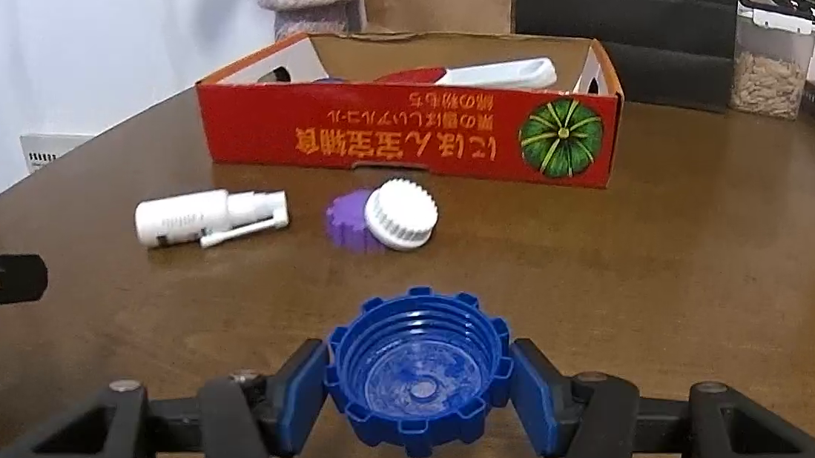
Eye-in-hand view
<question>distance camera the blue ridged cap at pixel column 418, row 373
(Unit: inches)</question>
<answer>roughly 5.6in</answer>
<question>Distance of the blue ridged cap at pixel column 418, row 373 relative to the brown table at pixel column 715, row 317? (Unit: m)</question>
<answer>roughly 0.189m</answer>
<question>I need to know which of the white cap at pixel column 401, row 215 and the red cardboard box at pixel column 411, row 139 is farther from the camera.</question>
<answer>the red cardboard box</answer>
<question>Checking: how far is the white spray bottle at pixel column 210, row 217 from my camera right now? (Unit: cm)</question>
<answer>roughly 32.0cm</answer>
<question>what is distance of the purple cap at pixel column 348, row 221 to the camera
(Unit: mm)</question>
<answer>roughly 317mm</answer>
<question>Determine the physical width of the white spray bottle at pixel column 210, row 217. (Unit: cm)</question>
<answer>roughly 3.3cm</answer>
